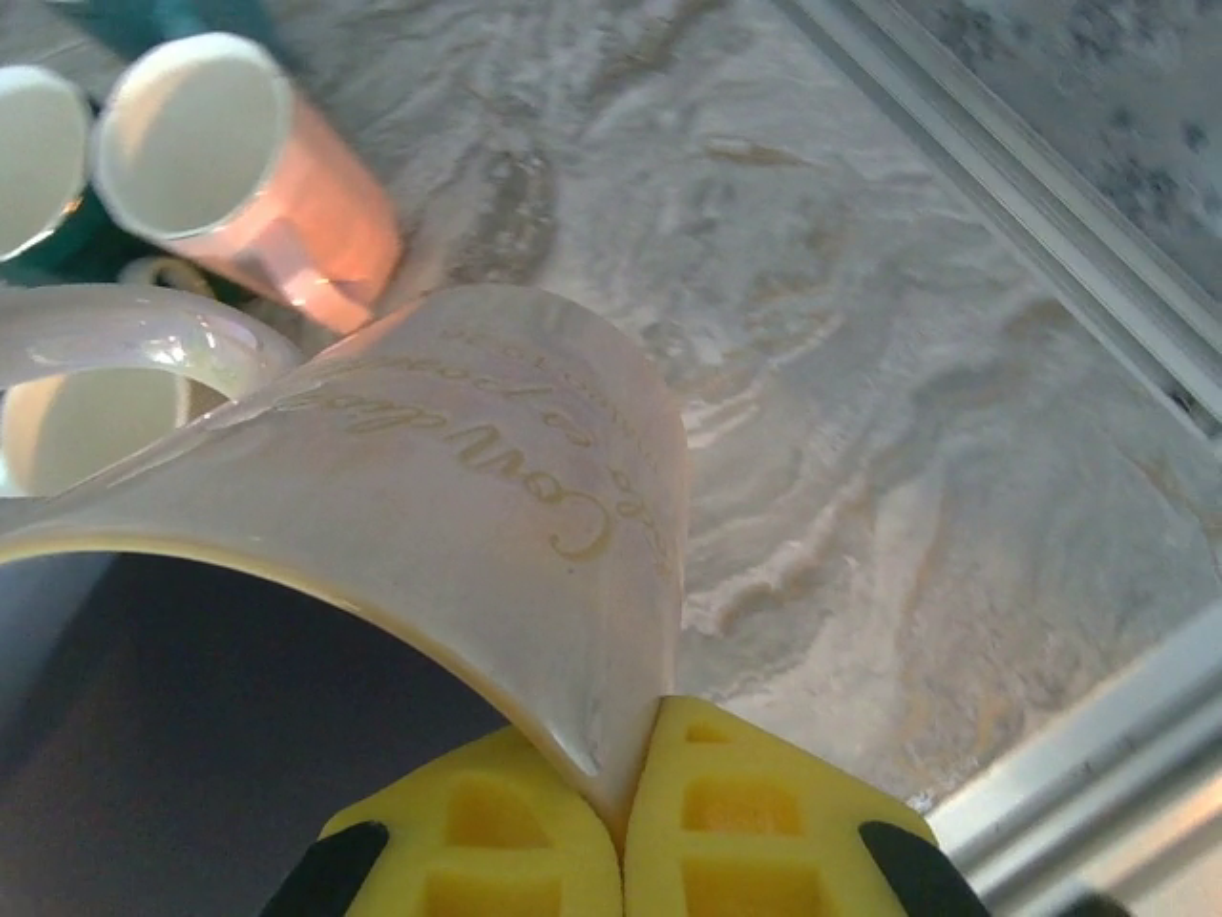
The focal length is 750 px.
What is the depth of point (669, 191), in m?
0.36
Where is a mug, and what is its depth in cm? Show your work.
Location: (218, 167)
Edge pixels: (210, 268), (295, 91)
Apparent span = sqrt((295 - 210)^2 + (268 - 91)^2) = 196 px
Real span: about 7.4 cm
Distance = focal length * real span / apparent span = 750 * 7.4 / 196 = 28.3 cm
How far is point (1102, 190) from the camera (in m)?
0.36
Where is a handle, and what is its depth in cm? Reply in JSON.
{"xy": [287, 262], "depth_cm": 27.2}
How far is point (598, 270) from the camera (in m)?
0.36
